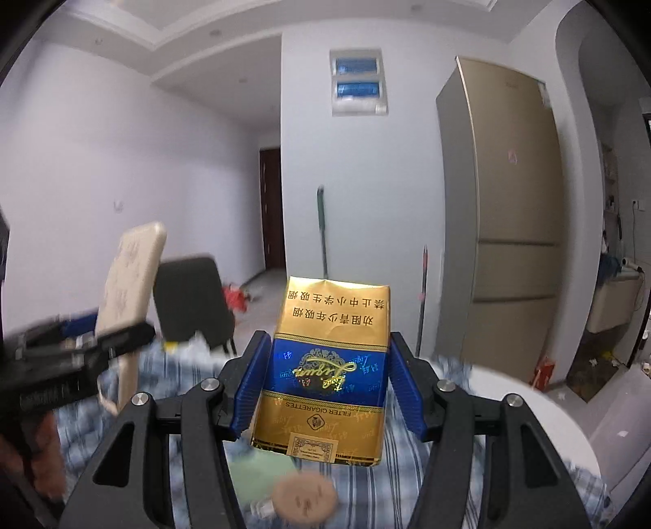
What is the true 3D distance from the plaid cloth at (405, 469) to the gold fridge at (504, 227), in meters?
0.947 meters
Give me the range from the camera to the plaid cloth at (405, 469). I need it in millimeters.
261 millimeters
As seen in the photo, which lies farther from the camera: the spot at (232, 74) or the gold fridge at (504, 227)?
the spot at (232, 74)
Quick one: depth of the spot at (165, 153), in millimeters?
1798 millimeters
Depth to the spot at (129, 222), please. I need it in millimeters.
1503 millimeters
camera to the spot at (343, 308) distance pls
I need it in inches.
4.5 inches
